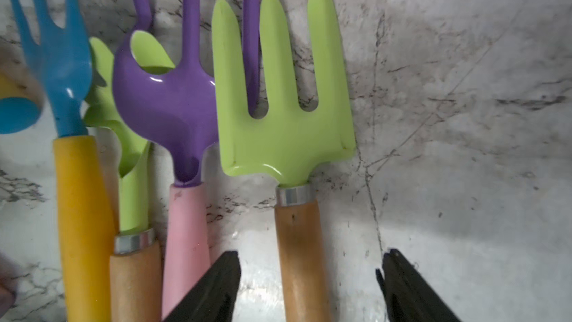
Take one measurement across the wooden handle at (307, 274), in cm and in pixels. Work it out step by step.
Physical size ~ 2.1 cm
Endpoints: (281, 278), (325, 272)
Size in pixels = sqrt((325 - 281)**2 + (278 - 272)**2) = 44 px
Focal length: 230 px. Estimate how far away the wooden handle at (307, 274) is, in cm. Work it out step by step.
Distance = focal length * physical size / size in pixels = 230 * 2.1 / 44 = 11.0 cm
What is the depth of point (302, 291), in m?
0.108
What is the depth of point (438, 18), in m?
0.118
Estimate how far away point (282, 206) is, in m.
0.111
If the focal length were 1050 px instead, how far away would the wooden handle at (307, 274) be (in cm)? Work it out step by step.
Distance = focal length * physical size / size in pixels = 1050 * 2.1 / 44 = 50.1 cm
